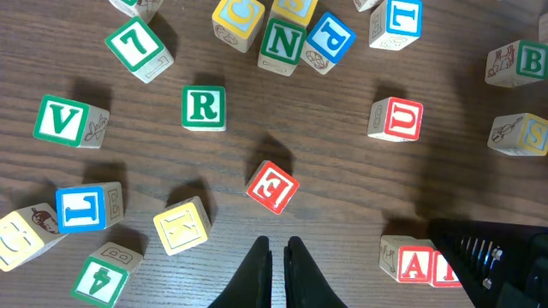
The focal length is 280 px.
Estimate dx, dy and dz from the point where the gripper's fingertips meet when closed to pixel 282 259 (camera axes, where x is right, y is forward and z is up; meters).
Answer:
(0.006, 0.140, -0.056)

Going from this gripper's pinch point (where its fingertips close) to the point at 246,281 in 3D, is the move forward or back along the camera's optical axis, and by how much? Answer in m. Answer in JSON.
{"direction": "back", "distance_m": 0.029}

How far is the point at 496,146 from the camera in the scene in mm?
254

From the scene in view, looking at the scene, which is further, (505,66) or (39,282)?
(505,66)

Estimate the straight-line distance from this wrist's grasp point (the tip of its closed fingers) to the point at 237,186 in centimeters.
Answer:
13.9

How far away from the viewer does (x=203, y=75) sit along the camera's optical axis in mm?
226

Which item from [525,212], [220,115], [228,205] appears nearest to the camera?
[220,115]

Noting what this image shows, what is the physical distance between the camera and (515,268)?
158 millimetres

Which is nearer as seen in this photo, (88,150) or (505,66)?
(88,150)

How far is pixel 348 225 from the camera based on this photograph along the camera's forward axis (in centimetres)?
24.3

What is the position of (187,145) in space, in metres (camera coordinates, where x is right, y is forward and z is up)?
(-0.071, 0.225, 0.007)

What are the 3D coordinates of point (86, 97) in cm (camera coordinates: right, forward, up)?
(-14.7, 21.5, 4.4)

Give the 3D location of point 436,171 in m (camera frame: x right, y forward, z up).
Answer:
(0.147, 0.254, -0.016)

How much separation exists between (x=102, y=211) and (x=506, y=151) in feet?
1.105

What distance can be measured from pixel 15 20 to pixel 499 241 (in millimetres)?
371

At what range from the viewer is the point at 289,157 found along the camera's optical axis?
236 mm

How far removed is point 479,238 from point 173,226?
21.0 centimetres

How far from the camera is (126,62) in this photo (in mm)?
190

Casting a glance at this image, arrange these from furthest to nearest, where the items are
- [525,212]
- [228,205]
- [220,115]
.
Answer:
[525,212]
[228,205]
[220,115]

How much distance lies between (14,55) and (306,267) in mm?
267

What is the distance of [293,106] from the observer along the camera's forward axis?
0.236 m

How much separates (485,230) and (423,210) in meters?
0.069

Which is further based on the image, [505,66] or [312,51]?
[505,66]

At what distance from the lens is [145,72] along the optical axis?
20.2 centimetres

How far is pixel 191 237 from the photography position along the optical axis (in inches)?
7.72

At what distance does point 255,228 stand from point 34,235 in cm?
15.1

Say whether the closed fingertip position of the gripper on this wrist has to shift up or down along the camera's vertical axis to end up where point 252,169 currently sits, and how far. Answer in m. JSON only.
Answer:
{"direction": "up", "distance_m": 0.021}
